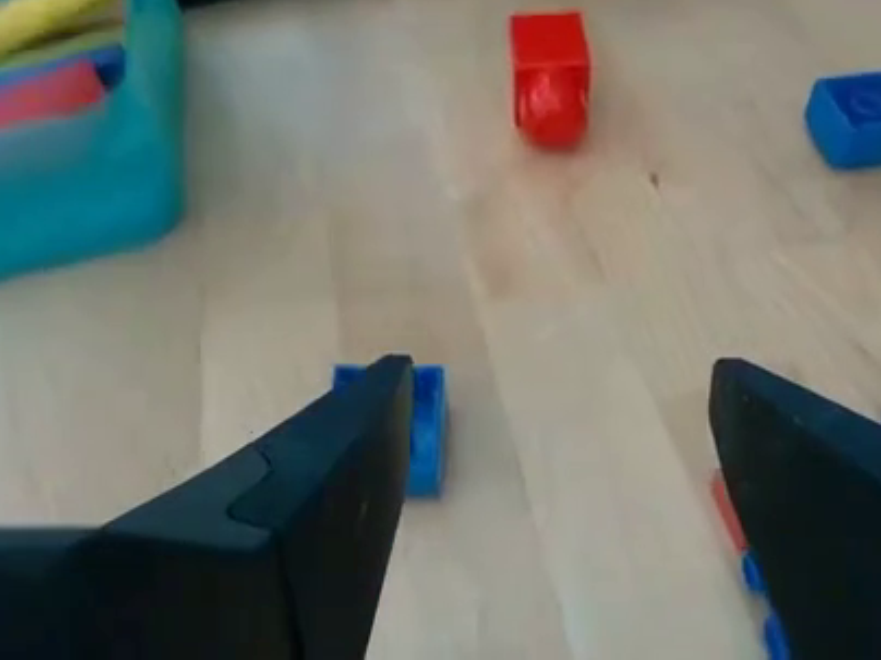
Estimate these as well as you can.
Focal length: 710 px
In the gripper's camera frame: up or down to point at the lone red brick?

up

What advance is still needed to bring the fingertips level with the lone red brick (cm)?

19.3

